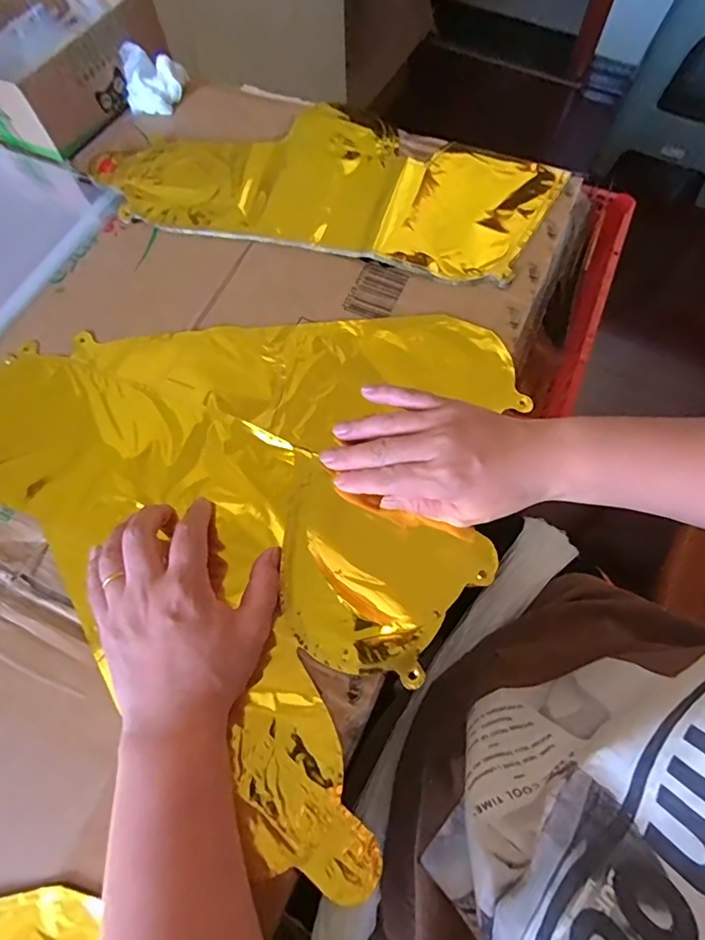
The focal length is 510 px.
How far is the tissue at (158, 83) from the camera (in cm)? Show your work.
Edges: (135, 43), (135, 114)
Real size: about 7.1 cm
Size in pixels = 114 - 43 = 71 px
Depth = focal length * real size / size in pixels = 510 * 7.1 / 71 = 51.0 cm
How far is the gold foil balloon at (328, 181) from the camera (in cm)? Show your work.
Edges: (101, 154), (534, 233)
Real size: about 40.2 cm
Size in pixels = sqrt((534 - 101)^2 + (233 - 154)^2) = 440 px
Depth = focal length * real size / size in pixels = 510 * 40.2 / 440 = 46.6 cm
